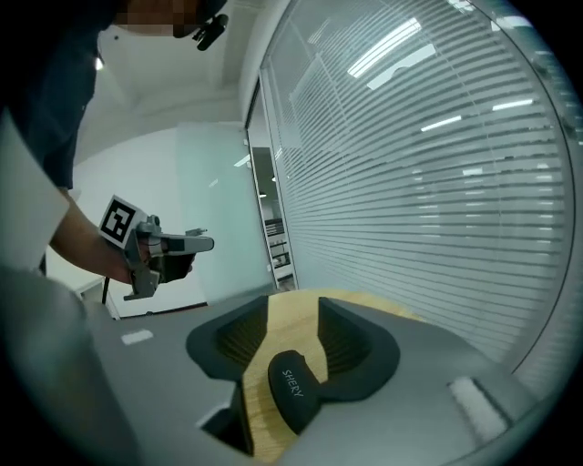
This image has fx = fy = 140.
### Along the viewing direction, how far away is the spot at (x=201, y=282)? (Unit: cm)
approx. 142.6 cm

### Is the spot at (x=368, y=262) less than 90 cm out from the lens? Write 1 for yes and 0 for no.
1

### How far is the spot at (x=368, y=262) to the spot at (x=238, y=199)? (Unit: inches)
approx. 62.5 in

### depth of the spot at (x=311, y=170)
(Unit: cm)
approx. 59.1 cm

